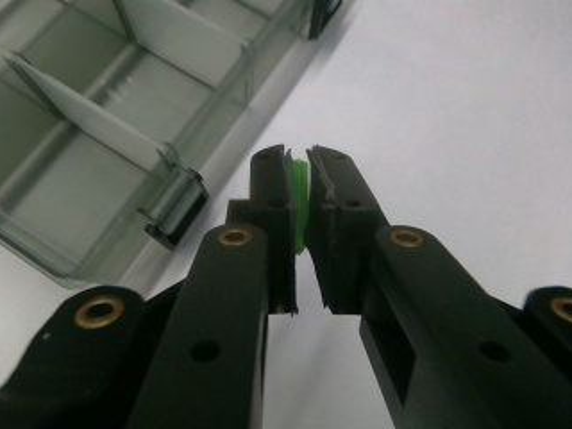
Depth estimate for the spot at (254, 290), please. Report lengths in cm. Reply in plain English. That's 6.5 cm.
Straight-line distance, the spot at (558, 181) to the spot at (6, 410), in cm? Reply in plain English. 21.3 cm
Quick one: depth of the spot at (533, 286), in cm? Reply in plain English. I'd say 16.6 cm.
